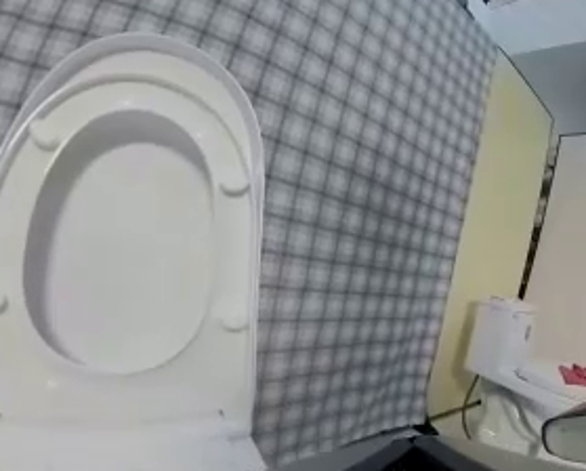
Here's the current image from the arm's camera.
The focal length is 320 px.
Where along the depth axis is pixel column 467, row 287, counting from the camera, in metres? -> Pixel column 467, row 287 lies at roughly 1.154 metres from the camera.
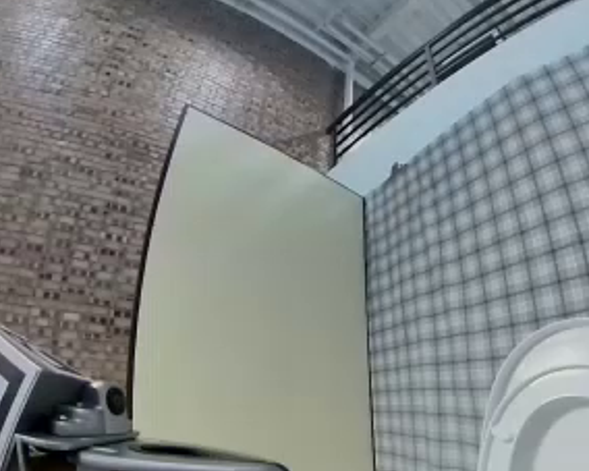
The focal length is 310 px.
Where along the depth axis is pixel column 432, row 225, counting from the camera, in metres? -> Pixel column 432, row 225 lies at roughly 1.043 metres from the camera.
